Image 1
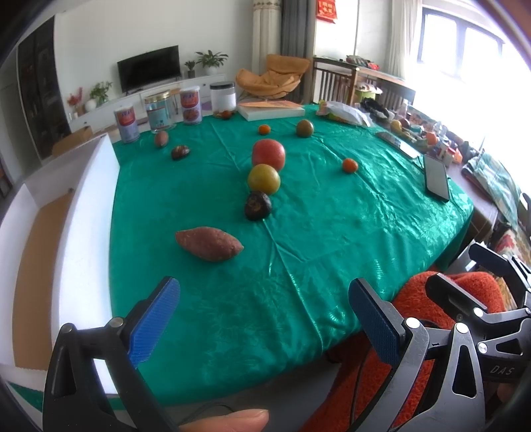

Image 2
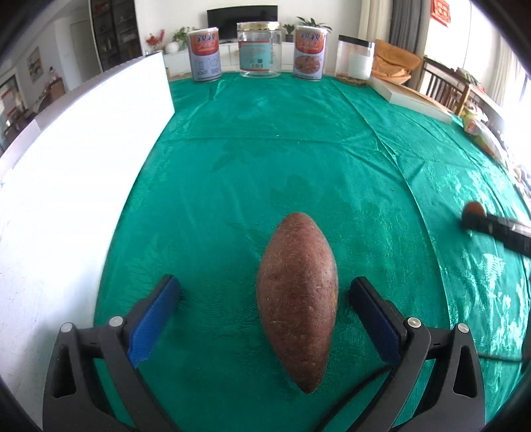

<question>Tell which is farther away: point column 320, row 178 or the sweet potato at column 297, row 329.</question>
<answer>Point column 320, row 178, by depth.</answer>
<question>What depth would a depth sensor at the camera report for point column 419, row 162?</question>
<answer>Around 18.9 cm.</answer>
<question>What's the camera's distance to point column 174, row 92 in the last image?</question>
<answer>Depth: 31.5 cm.</answer>
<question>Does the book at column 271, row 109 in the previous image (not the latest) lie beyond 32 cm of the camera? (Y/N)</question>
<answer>Y</answer>
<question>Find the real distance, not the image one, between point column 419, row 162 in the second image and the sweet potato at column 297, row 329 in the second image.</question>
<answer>They're about 24.1 cm apart.</answer>
